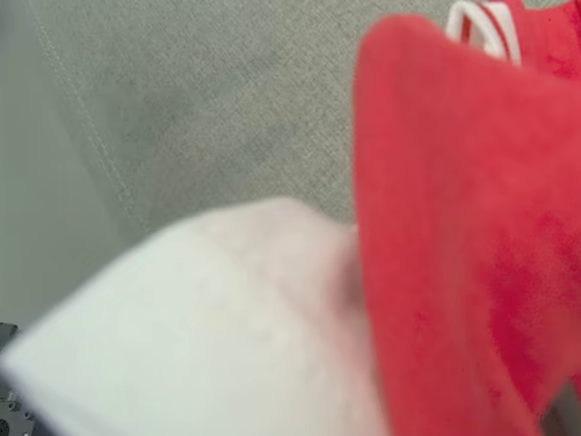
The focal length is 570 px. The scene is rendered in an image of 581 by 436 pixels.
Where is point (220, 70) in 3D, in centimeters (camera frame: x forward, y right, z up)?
(27.8, -3.0, 6.7)

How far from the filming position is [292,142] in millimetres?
237

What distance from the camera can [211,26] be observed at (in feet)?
0.962

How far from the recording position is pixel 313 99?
240 mm

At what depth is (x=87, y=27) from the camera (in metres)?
0.357

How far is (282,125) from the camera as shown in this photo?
0.244 metres

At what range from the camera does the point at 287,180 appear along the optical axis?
0.232 metres

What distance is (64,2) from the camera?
0.382 meters

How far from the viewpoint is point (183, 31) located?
30.4 cm

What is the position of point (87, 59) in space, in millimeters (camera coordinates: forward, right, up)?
(346, -106, 86)

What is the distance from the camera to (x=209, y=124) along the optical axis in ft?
0.886
